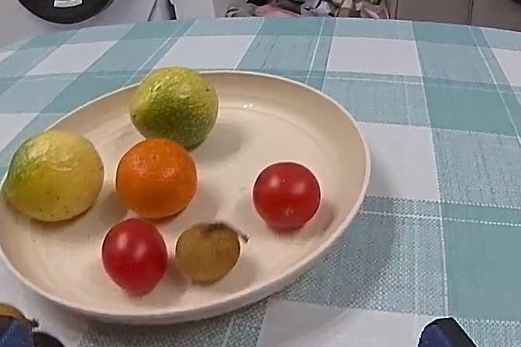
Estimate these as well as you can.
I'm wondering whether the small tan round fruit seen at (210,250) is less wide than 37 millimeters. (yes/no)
yes
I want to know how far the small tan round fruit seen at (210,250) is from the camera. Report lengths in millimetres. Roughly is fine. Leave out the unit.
188
